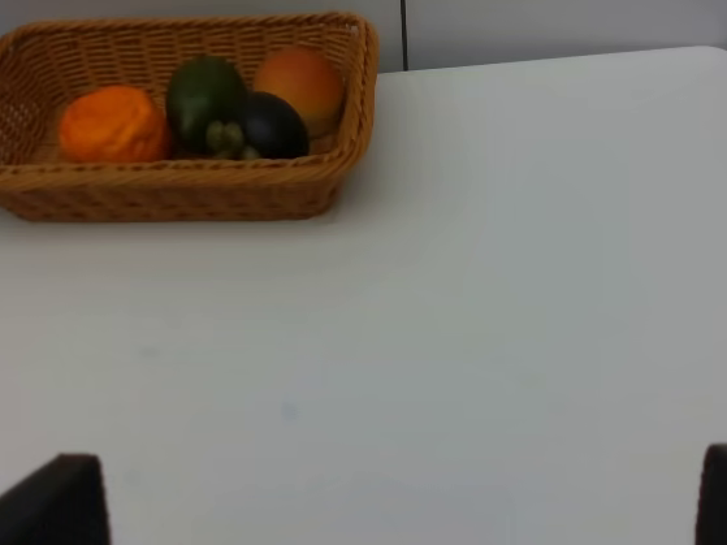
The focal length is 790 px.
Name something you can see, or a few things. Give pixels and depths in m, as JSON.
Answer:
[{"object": "dark purple mangosteen", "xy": [265, 125], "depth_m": 0.522}, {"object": "green citrus", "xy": [203, 93], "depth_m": 0.564}, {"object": "peach", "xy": [298, 85], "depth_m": 0.576}, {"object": "orange", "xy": [111, 122], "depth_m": 0.544}]

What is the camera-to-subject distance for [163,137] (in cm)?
56.5

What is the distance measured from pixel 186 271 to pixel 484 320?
0.198 metres

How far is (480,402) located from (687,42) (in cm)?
40.1

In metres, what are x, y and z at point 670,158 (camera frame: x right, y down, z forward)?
(0.220, -0.082, 0.567)

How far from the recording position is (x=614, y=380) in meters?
0.442

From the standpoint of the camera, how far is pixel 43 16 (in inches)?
26.10

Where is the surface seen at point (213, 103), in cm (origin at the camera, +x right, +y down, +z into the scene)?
(-10.5, -11.9, 56.5)

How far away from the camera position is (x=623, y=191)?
54.6cm

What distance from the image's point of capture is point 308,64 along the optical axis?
0.585m

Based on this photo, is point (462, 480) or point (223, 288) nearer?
point (462, 480)

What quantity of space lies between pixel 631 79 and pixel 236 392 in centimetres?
40.4

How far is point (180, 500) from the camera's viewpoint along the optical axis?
41.3cm

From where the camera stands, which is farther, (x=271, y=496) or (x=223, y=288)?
(x=223, y=288)

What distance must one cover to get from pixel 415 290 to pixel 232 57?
0.875 feet

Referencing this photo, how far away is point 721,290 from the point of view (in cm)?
48.1

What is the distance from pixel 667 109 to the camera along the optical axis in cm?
60.5
